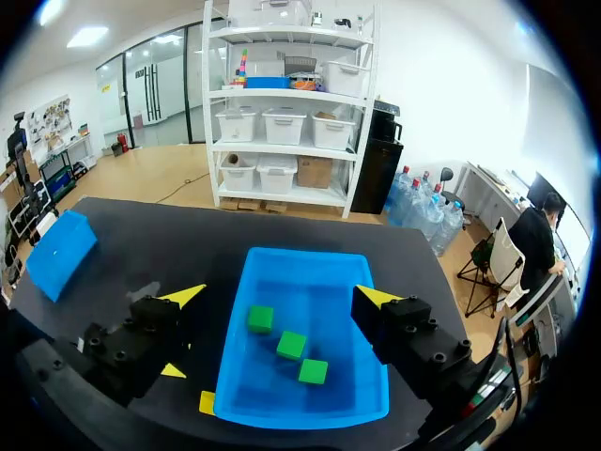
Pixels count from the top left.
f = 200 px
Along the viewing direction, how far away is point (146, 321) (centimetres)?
5.9 centimetres.
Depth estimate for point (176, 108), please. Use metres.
2.628 metres.
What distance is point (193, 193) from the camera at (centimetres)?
183.9 centimetres.
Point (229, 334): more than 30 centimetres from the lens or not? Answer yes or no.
No.
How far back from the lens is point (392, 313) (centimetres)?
6.8 centimetres.
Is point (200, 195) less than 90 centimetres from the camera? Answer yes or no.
No.
